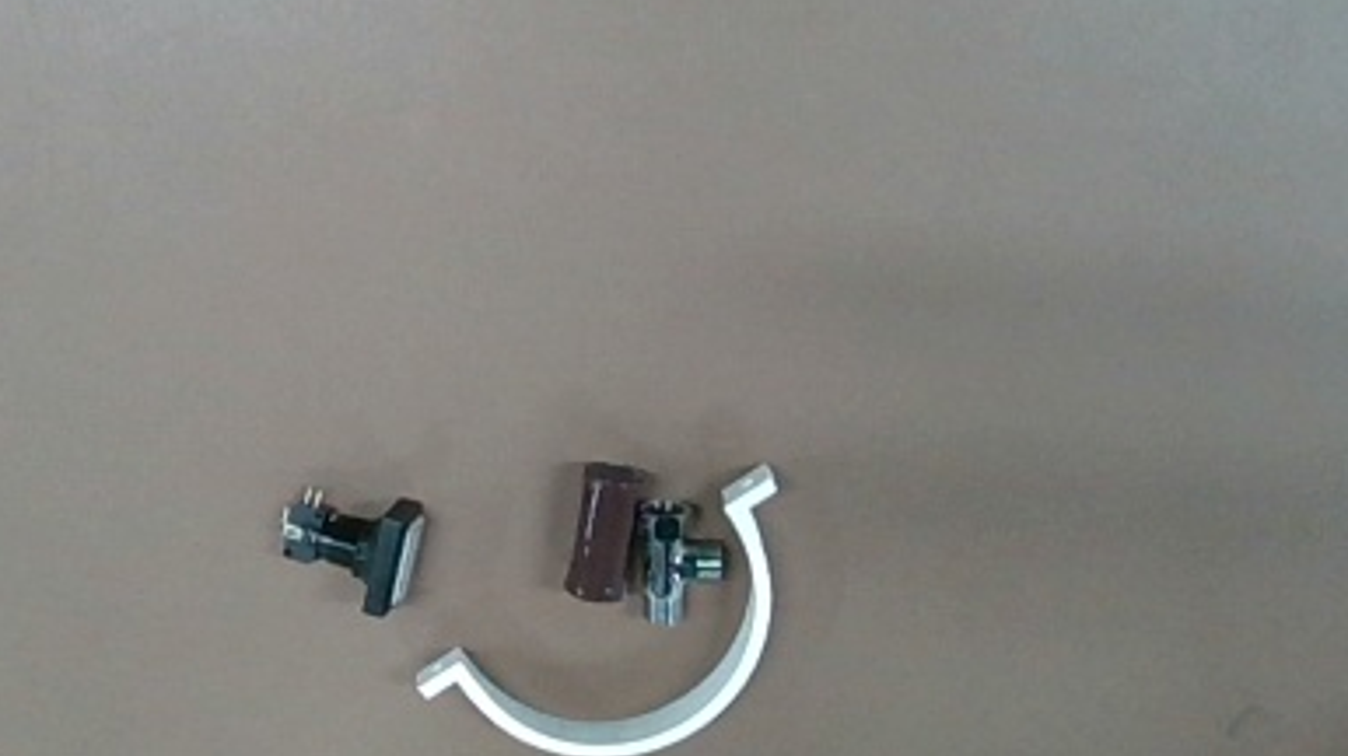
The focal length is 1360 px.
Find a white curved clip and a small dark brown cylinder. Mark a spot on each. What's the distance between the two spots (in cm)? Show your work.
White curved clip: pixel (586, 740), depth ~ 66.2 cm
Small dark brown cylinder: pixel (614, 488), depth ~ 63.1 cm
Offset across the image ~ 12.7 cm
Depth offset = 66.2 - 63.1 = 3.1 cm
Straight-line distance = sqrt(offset across the image**2 + depth offset**2) = sqrt(12.7**2 + 3.1**2) = 13.1 cm
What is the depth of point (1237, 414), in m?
0.634
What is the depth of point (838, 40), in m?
0.610
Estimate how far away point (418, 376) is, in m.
0.649
